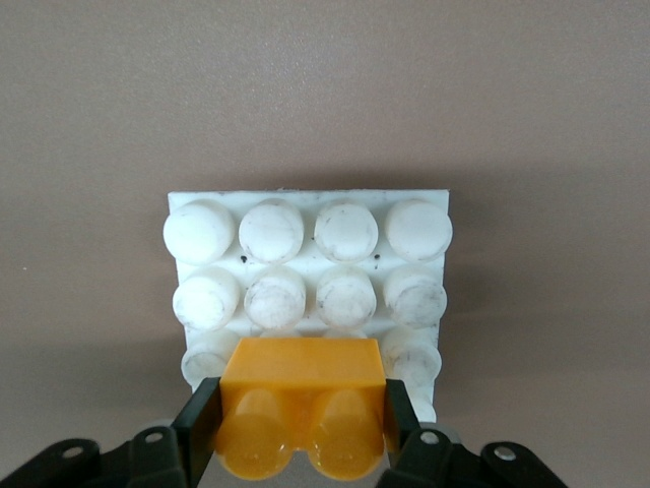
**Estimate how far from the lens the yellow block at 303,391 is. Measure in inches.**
It's 5.5in away.

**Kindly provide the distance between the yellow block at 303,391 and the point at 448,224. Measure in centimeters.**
approx 8.7cm

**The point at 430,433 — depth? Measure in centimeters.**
11.3cm or so.

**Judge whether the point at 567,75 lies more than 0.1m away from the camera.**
yes

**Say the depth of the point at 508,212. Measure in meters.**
It's 0.189m away.

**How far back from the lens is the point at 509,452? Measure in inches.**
It's about 4.0in away.

